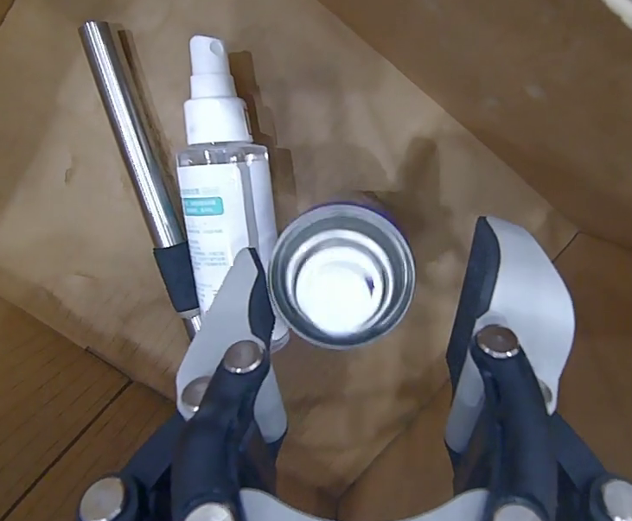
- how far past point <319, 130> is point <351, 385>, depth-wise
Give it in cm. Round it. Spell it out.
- Four centimetres
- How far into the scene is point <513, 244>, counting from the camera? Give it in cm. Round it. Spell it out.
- Ten centimetres
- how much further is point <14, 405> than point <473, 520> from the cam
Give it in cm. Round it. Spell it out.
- Fifteen centimetres
